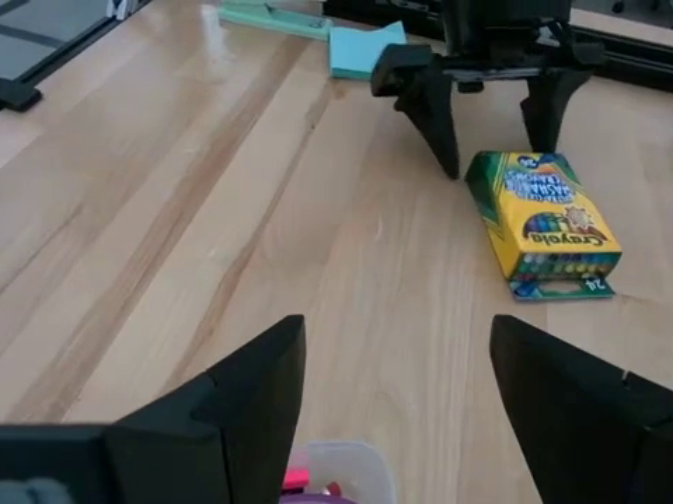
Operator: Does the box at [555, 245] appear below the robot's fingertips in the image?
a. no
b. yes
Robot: a
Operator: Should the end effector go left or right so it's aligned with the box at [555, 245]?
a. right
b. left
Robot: a
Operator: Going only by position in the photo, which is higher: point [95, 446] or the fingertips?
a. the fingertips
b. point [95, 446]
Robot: a
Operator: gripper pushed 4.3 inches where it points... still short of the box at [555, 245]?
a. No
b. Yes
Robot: b
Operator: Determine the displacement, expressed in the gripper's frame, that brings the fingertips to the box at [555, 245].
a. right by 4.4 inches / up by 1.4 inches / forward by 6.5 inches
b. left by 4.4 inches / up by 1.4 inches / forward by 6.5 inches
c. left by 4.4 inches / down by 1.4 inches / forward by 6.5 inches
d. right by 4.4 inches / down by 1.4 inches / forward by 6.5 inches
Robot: d
